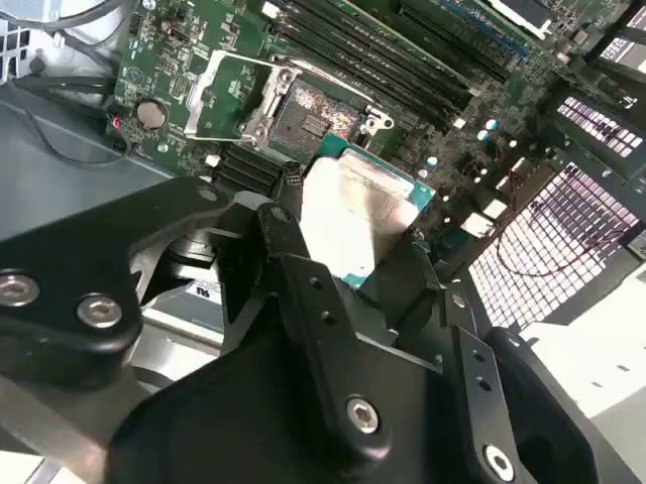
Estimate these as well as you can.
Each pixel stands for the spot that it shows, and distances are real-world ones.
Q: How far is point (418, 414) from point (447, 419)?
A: 0.6 centimetres.
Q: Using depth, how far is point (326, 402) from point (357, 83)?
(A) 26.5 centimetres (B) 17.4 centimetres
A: A
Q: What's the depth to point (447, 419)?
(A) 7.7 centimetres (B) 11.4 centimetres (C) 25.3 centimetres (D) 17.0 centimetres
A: A
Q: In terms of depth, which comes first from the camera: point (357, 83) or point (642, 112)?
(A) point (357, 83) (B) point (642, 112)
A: B
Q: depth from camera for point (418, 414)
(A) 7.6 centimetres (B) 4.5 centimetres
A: A
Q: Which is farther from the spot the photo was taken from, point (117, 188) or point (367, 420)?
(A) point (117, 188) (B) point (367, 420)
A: A
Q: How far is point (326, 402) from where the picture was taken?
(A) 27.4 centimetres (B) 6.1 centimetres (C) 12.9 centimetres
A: B
